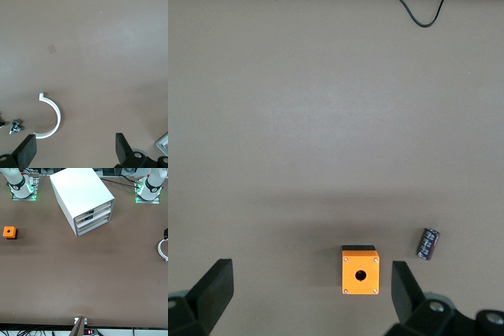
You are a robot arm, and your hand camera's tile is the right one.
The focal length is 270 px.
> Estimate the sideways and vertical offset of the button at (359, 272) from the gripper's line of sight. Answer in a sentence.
In the plane perpendicular to the gripper's axis, the tool must move to align with the button at (359, 272) by 68mm right and 194mm down.
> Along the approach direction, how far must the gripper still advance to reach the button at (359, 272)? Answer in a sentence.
In the pointing direction, the distance still to close between the jaws and the button at (359, 272) is 364mm.
